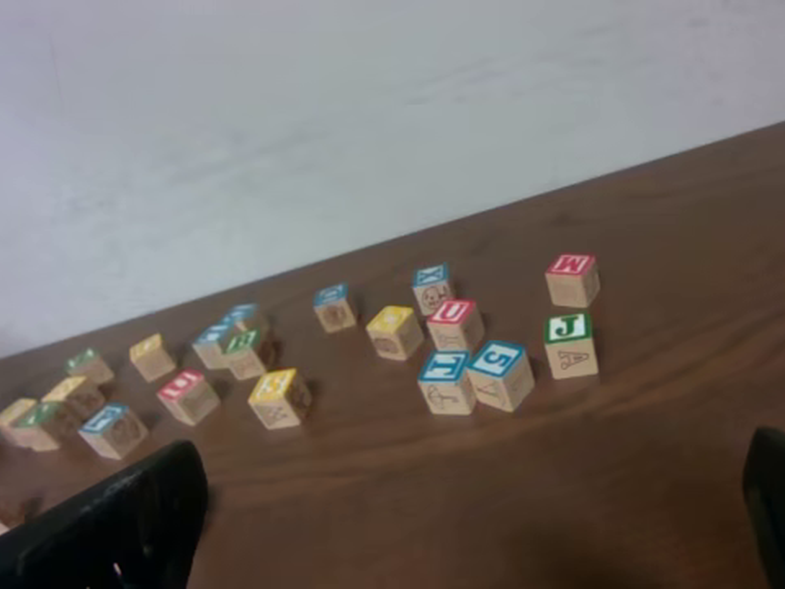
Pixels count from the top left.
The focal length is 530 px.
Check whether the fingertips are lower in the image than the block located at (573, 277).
Yes.
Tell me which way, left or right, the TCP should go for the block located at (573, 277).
I'd say right.
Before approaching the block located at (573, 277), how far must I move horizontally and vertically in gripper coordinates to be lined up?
Go 80 millimeters right and 84 millimeters down.
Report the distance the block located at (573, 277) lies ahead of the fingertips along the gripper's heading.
Still 295 millimeters.
